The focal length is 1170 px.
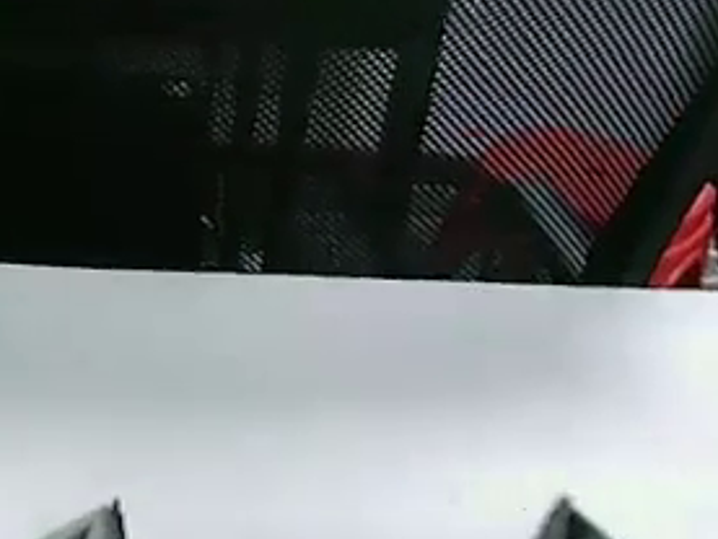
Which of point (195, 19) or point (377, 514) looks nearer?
point (377, 514)

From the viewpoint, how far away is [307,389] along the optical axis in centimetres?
43.2

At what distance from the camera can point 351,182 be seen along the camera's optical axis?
563 millimetres

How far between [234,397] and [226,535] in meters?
0.072

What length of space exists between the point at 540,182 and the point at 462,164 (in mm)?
46

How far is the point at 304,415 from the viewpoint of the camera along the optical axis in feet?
1.364

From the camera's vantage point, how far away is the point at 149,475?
1.224 feet

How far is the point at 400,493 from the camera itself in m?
0.387

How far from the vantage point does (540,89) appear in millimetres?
538

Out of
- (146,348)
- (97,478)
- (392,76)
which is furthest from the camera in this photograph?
(392,76)

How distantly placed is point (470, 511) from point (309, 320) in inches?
4.80

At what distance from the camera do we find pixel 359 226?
582 mm

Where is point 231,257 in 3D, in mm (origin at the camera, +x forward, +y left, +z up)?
(586, 64, 6)

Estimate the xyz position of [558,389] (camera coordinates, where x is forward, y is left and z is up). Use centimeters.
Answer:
(45.8, -7.5, -4.6)

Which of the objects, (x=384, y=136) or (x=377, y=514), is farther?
(x=384, y=136)

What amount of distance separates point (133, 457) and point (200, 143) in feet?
0.662

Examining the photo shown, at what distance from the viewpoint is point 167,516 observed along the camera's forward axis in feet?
1.172

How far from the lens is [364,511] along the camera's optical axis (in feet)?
1.234

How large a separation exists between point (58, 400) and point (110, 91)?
172 mm

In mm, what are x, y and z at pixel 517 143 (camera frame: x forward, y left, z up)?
(565, -73, 59)

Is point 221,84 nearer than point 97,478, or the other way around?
point 97,478

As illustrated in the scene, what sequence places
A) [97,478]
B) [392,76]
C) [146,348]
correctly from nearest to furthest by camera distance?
[97,478], [146,348], [392,76]

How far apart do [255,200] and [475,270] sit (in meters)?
0.130
